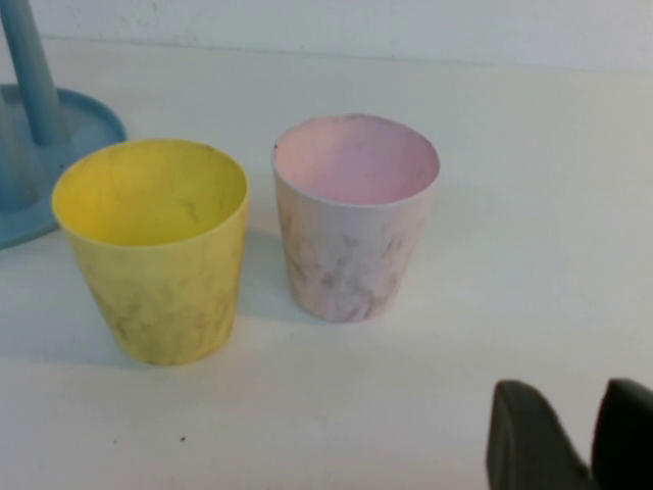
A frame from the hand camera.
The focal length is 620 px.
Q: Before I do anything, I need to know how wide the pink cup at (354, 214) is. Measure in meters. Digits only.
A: 0.067
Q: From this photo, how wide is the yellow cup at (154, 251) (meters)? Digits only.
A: 0.069
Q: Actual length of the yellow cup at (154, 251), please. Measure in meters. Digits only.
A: 0.102
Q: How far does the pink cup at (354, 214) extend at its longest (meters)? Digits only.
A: 0.100
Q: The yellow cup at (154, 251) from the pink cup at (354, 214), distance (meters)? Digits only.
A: 0.080
